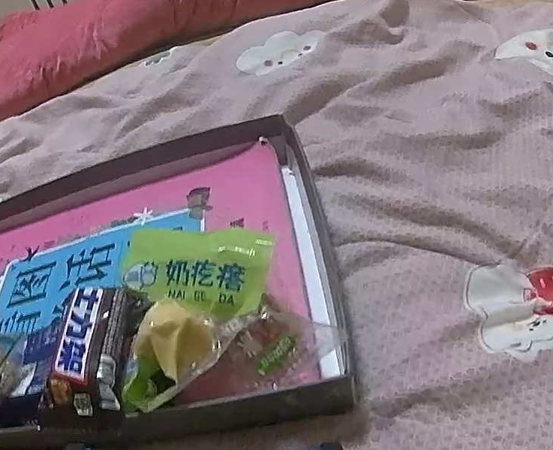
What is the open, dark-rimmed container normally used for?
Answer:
It is normally used for holding or storing items.
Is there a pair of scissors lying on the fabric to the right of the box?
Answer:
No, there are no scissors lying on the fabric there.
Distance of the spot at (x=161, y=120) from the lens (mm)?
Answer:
407
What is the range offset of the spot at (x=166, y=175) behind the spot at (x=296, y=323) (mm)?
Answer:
164
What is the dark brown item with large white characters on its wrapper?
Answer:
A wrapped chocolate bar
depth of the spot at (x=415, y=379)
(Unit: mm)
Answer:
181
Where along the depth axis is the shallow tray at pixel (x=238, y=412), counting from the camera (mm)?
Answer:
172
